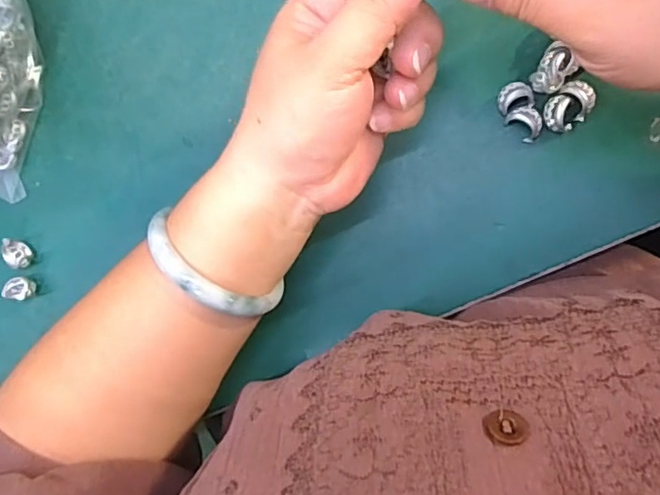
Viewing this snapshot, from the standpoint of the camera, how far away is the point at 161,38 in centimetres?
32.1

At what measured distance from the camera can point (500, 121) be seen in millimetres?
287

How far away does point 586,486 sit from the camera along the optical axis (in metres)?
0.167

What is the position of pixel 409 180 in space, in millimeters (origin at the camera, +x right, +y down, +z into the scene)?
(43, -36, 299)

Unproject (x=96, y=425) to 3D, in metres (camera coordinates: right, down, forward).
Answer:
(-0.101, 0.076, 0.251)

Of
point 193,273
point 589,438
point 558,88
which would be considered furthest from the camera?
point 558,88

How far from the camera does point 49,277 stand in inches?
13.50

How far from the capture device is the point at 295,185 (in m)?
0.225

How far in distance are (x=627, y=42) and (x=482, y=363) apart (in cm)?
12.1

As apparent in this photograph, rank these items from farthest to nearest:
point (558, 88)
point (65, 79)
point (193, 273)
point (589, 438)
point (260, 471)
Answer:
point (65, 79), point (558, 88), point (193, 273), point (260, 471), point (589, 438)

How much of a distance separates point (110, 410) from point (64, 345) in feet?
0.116

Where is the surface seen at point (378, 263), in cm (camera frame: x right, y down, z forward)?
(2.6, 0.8, 30.4)

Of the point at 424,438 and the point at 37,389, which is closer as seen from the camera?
the point at 424,438

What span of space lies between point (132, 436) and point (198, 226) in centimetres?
10.1

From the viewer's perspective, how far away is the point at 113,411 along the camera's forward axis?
9.83 inches

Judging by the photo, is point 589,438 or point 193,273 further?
point 193,273

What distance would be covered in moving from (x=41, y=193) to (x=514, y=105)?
276 mm

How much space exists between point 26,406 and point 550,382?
21.9 cm

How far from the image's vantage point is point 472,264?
0.970 feet

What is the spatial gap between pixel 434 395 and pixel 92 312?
154mm

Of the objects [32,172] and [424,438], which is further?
[32,172]

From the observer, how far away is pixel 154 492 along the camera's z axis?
0.258 metres

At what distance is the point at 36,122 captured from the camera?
0.338 metres
